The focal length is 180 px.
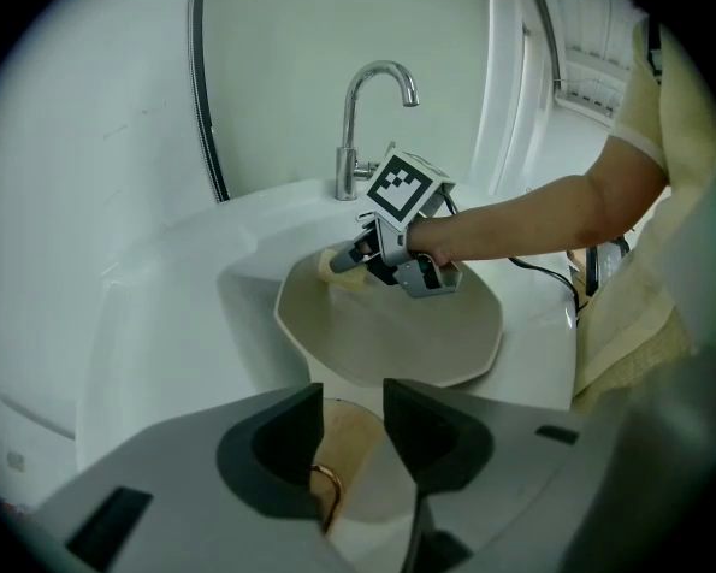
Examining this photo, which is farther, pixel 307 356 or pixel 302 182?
pixel 302 182

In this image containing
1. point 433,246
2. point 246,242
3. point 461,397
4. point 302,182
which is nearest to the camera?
point 461,397

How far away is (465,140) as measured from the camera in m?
0.745

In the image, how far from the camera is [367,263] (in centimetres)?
26.5

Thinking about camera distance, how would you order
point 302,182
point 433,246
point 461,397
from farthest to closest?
point 302,182 → point 433,246 → point 461,397

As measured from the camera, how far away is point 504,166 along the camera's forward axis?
69.6 cm

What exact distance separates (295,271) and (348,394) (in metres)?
0.202

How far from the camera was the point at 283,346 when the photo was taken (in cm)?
17.5

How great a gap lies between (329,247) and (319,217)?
0.059 m

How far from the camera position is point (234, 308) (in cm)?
19.0

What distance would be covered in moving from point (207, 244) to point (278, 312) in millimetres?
201

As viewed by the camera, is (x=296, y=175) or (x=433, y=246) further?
(x=296, y=175)

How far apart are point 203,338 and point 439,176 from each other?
0.281 meters

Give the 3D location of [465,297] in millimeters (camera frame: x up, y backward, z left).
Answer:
(-17, -258, -165)

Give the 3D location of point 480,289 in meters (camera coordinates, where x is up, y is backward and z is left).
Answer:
(-0.004, -0.242, -0.182)

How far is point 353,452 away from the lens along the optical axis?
0.088 m

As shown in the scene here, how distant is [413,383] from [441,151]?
100.5 centimetres

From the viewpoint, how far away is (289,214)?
1.044 feet

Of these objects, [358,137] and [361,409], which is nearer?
[361,409]

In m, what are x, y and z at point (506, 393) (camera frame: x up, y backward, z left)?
(-0.093, -0.121, -0.132)

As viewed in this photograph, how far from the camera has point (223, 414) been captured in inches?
1.82

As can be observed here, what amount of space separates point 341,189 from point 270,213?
6.06 inches

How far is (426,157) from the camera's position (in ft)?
2.268
